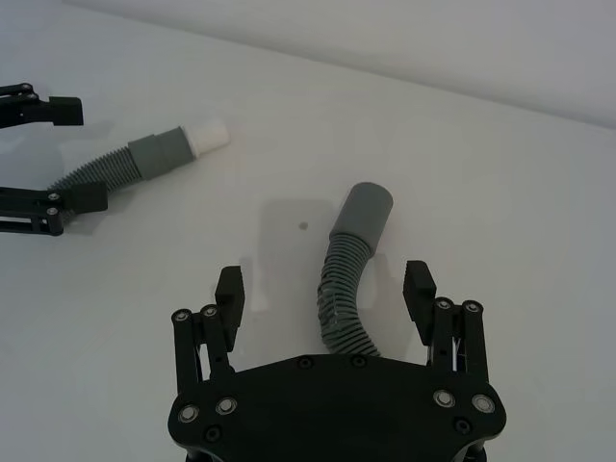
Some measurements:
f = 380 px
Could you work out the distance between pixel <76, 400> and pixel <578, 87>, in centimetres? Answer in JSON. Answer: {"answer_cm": 39.1}
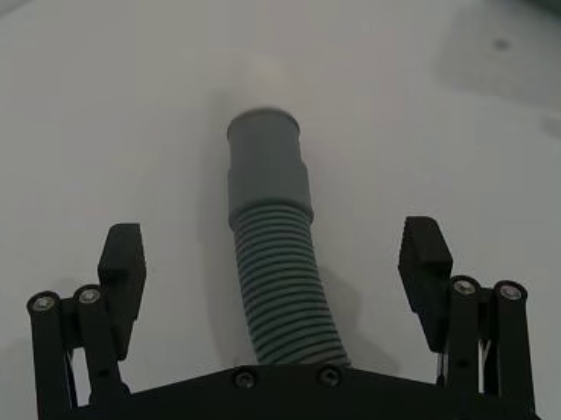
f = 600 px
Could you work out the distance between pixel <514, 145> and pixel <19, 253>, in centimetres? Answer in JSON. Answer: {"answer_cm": 18.9}
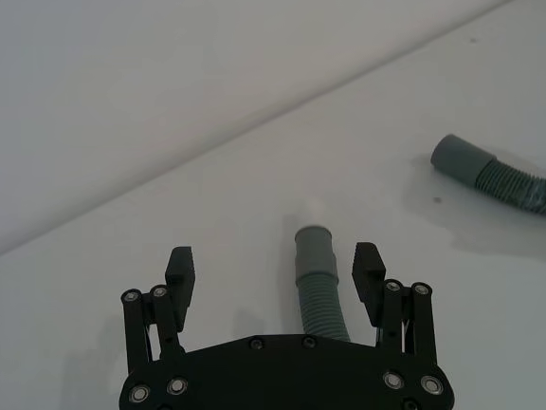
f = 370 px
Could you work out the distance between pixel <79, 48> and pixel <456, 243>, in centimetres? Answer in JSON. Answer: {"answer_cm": 29.7}
